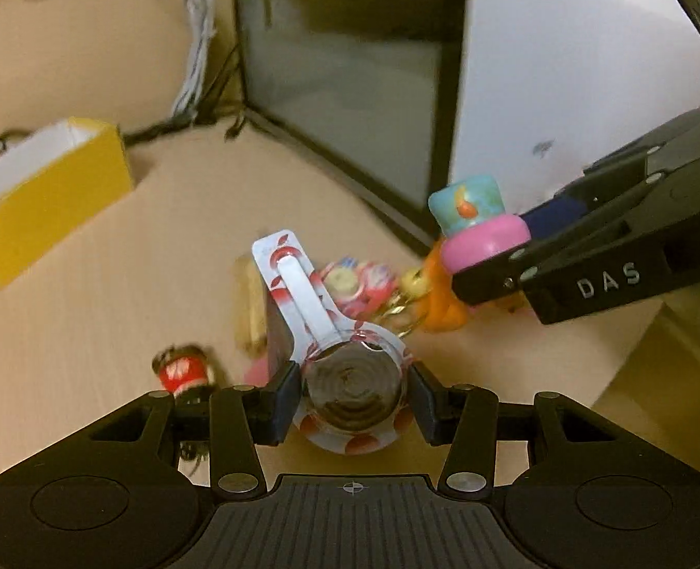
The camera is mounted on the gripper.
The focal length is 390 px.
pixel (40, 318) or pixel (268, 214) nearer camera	pixel (40, 318)
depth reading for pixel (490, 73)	18.1 centimetres
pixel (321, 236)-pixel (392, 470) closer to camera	pixel (392, 470)
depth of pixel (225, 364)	22.2 centimetres
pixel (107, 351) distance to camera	22.5 centimetres
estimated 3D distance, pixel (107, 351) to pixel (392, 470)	19.5 centimetres
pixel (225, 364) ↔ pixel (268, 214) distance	16.1 centimetres
